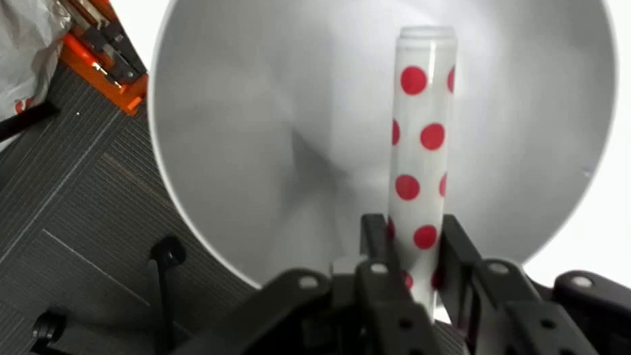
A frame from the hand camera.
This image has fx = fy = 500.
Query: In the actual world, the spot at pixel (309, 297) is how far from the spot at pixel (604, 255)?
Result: Roughly 24 cm
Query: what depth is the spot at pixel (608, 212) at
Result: Roughly 28 cm
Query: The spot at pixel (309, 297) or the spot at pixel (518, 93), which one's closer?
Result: The spot at pixel (309, 297)
